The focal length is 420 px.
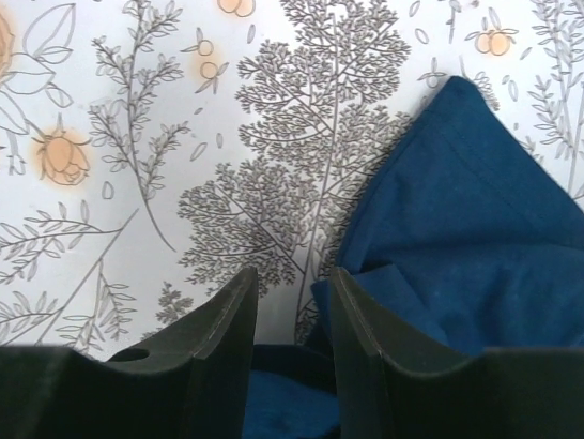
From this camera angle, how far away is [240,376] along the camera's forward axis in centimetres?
10.5

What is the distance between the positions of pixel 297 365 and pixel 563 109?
0.555ft

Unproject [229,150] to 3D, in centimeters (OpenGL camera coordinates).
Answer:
(-2.6, 2.8, -17.4)

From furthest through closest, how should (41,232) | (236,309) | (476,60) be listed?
(476,60) > (41,232) > (236,309)

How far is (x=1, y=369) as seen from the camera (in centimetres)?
3.3

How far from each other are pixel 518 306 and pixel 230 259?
121 mm

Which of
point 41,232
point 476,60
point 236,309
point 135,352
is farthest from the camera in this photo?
point 476,60

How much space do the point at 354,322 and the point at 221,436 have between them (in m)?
0.036

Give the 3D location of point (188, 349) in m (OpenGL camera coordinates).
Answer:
(-0.019, -0.024, -0.078)

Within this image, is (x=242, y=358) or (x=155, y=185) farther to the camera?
(x=155, y=185)

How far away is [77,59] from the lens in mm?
164

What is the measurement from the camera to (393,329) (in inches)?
3.53

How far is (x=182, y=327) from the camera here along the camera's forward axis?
9.1 centimetres

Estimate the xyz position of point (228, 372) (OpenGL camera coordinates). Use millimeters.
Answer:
(-13, -32, -88)

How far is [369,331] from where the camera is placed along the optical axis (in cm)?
8.8

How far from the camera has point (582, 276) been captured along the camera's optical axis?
16.7cm

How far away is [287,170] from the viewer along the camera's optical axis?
6.99 inches

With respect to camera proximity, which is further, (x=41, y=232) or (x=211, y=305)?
(x=41, y=232)

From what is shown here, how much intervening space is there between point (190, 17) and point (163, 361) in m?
0.147

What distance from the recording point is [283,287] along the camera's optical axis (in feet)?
0.589

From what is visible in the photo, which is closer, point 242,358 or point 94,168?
point 242,358

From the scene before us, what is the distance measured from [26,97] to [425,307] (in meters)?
0.178

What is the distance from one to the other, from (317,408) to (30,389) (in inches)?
5.40
